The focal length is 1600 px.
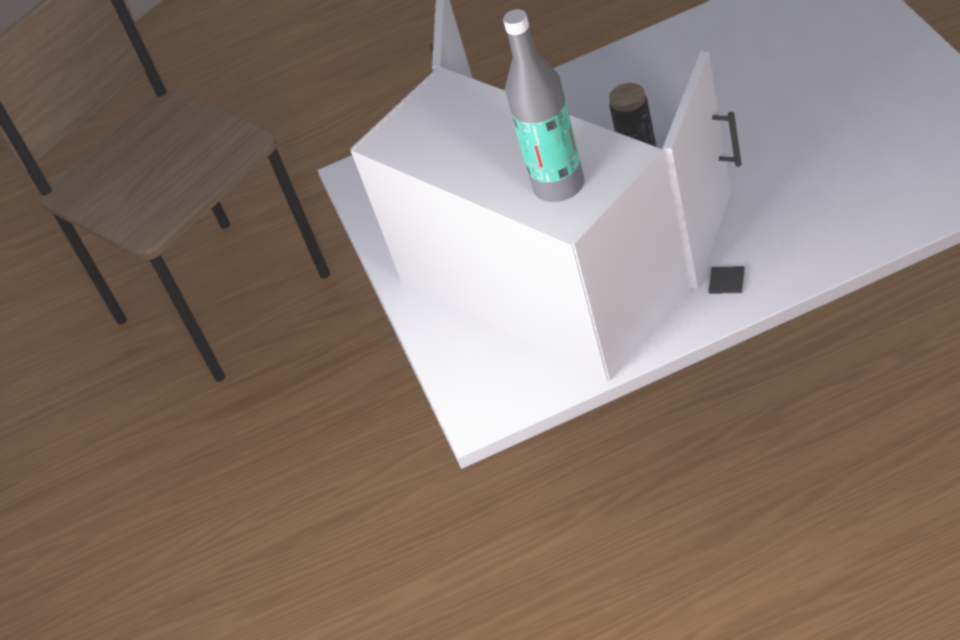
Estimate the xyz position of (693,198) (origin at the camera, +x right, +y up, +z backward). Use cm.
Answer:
(32.3, 18.4, -242.2)

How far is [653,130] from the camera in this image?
271.1 centimetres

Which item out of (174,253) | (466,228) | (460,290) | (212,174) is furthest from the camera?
(174,253)

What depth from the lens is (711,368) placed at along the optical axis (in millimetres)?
3534

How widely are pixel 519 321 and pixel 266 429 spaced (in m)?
1.381

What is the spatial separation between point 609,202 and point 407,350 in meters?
0.483

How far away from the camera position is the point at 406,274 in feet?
8.624

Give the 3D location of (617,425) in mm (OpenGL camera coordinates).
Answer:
(299, -230, -3488)

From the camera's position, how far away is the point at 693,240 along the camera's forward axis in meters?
2.448

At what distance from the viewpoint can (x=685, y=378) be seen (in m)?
3.532

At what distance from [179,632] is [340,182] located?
3.651 feet

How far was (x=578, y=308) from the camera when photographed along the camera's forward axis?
231.7 centimetres

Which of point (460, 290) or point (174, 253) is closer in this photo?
point (460, 290)

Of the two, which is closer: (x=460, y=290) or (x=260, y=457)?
(x=460, y=290)

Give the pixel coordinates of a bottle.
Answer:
[541,117]

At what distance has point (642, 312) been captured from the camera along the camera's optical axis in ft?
7.933

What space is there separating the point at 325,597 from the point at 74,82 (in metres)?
1.323

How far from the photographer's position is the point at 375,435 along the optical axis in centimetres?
362.6
